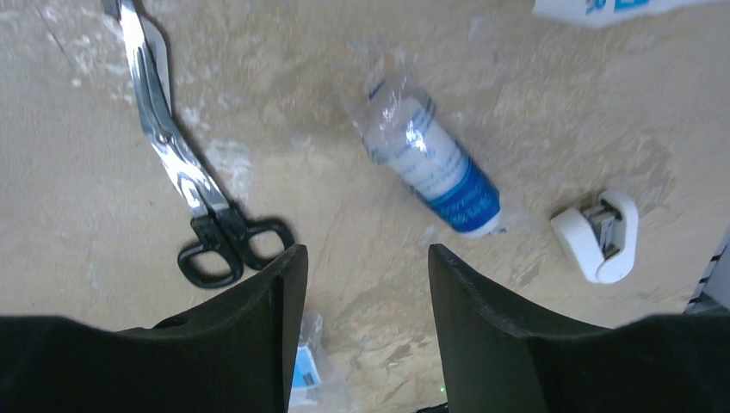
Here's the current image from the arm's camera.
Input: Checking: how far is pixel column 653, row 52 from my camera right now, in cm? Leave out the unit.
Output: 19.6
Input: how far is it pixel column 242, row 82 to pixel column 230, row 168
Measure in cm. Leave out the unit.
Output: 4.2
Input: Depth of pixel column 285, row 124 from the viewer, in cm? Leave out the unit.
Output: 17.6
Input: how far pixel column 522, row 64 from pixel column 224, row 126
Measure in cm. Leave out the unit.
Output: 14.8
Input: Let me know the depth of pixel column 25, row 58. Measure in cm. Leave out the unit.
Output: 14.1
